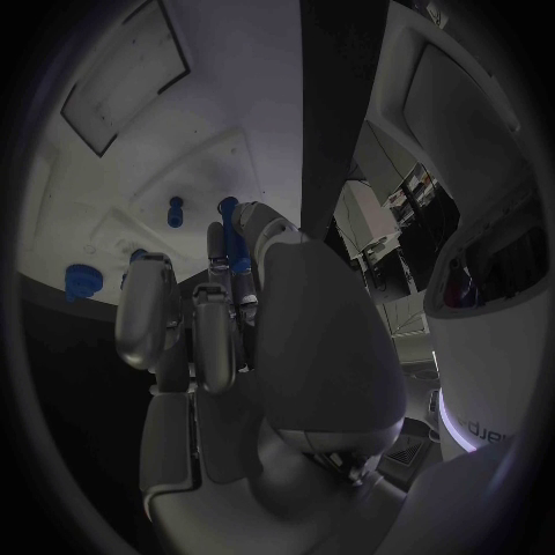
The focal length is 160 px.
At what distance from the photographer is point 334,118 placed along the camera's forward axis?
10.7cm

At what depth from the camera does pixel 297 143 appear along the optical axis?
0.397 ft

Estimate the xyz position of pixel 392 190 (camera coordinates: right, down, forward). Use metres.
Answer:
(0.716, -0.422, 0.726)

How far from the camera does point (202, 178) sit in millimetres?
110

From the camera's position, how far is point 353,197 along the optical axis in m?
1.304

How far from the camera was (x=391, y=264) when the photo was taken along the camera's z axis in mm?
1178

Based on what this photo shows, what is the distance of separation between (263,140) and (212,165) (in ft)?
0.145

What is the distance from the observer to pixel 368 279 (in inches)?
56.35

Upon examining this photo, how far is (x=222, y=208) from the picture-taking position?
0.138 m

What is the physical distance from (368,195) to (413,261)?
2.441 feet

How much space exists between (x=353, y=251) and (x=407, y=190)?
0.907 meters

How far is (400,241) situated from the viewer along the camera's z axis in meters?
0.883

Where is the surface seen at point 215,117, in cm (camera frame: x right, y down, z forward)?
(-3.9, -8.6, 7.9)

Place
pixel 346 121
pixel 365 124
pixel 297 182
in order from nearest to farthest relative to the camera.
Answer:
pixel 346 121, pixel 297 182, pixel 365 124

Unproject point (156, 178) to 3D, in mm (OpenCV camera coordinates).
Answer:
(-92, -62, 91)

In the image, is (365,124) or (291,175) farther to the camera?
(365,124)

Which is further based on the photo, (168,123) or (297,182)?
(297,182)

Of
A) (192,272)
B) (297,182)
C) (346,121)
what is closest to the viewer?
(346,121)

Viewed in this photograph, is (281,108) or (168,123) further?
(281,108)

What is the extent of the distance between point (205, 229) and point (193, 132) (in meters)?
0.092

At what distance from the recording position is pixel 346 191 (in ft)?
4.430

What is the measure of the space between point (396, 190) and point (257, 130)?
3.323 ft
